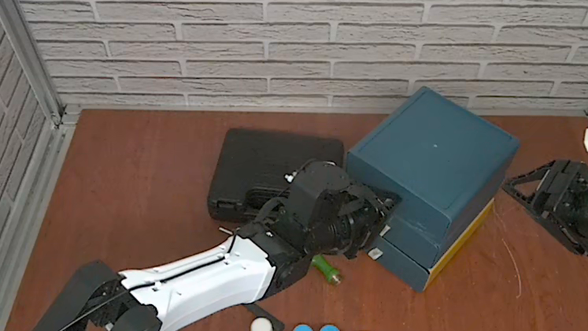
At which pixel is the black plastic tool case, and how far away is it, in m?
(238, 158), 1.088 m
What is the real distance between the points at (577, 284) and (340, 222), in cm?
50.7
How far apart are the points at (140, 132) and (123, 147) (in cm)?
4.9
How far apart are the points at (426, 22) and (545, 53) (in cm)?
26.6
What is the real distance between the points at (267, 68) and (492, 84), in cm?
48.4
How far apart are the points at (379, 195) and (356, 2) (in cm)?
42.7
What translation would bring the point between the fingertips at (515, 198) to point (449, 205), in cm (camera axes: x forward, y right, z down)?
11.1, -5.2, 1.6
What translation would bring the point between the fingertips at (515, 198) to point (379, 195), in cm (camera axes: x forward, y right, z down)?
13.2, -14.7, 0.4
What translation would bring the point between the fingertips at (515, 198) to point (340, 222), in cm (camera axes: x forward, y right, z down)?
4.8, -20.9, 3.4
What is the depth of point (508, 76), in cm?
120.1
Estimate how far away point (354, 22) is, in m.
1.10
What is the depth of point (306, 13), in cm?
108.1
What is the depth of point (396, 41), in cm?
113.4
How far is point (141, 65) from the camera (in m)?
1.18
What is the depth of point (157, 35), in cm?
112.1
